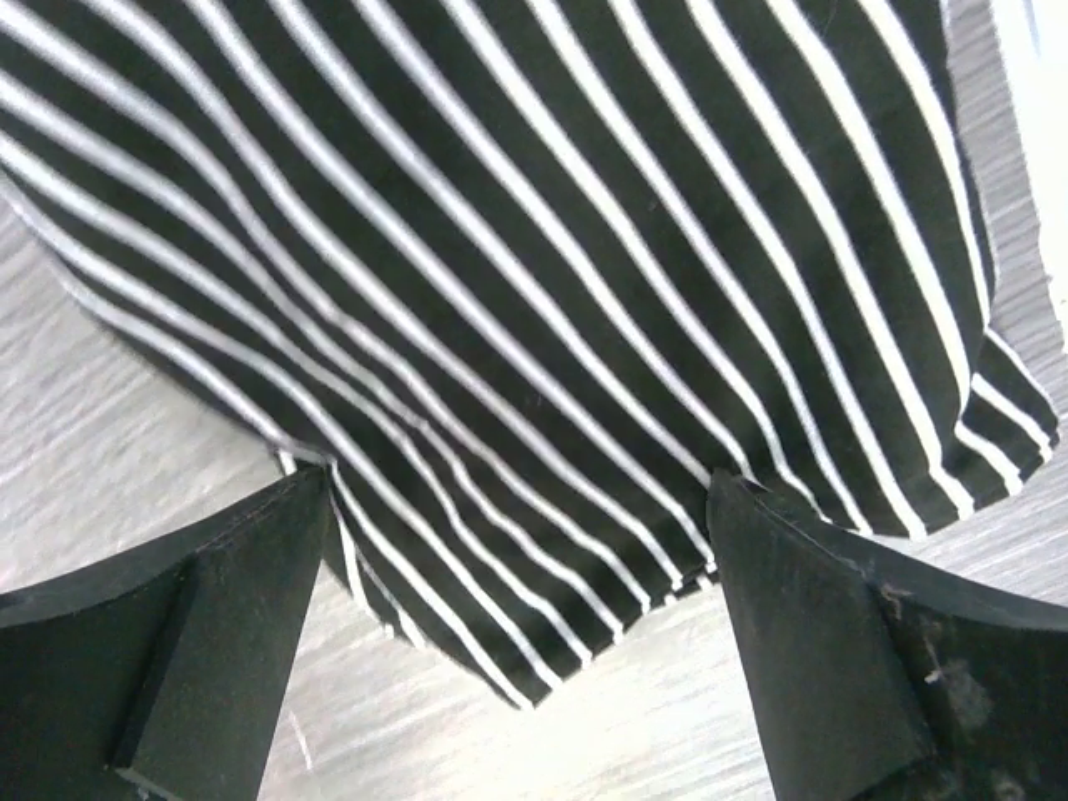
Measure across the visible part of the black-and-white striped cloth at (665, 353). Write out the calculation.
Physical size: about 18.1 cm
Edge pixels: (141, 353), (1013, 353)
Size in pixels = 1013 - 141 = 872 px
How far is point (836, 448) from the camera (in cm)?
13.9
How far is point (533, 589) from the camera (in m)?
0.159
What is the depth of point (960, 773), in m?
0.068
